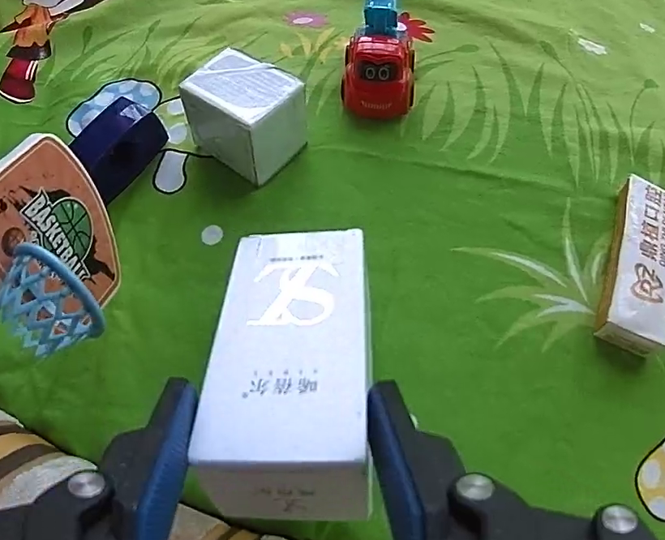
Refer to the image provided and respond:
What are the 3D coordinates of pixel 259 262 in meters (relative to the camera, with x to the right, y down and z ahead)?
(-0.022, -0.002, 0.150)

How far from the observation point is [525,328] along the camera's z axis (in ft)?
0.607

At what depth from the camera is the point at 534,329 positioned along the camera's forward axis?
185 mm

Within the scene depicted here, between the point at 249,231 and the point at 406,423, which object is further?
the point at 249,231

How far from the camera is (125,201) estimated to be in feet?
0.718

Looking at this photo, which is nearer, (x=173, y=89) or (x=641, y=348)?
(x=641, y=348)

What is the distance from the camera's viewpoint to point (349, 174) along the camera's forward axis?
0.730 ft

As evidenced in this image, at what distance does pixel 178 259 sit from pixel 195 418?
107 mm

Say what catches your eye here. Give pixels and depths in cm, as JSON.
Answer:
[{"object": "white box", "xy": [290, 357], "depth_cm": 12.3}]

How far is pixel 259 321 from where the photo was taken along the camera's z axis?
133 millimetres

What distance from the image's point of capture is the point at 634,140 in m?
0.225

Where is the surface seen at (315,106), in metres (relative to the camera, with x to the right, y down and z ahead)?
(-0.008, -0.082, 0.242)

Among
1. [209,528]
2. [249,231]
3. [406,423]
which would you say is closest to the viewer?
[406,423]

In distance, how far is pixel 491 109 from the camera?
0.238 m

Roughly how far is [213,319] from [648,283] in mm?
177

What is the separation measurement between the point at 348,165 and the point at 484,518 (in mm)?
178

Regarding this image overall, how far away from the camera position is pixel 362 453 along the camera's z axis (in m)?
0.100
